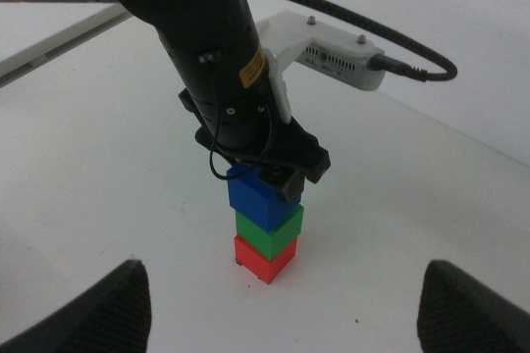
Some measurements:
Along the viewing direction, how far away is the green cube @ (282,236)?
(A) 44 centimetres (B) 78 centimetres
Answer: A
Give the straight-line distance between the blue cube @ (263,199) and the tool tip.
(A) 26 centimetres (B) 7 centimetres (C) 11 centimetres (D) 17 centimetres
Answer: A
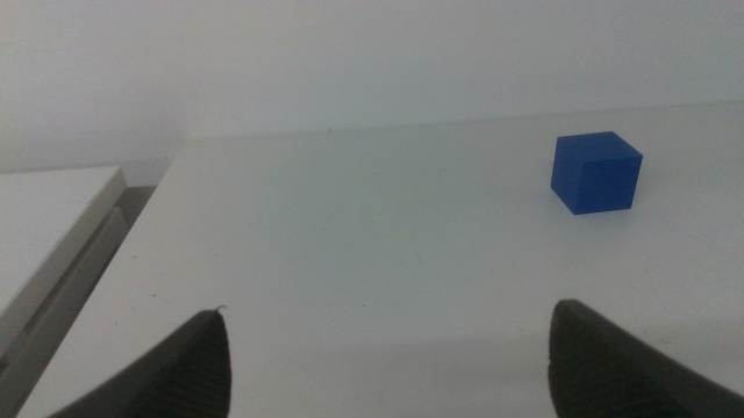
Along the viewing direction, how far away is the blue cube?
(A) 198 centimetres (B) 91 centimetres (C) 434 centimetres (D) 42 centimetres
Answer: D
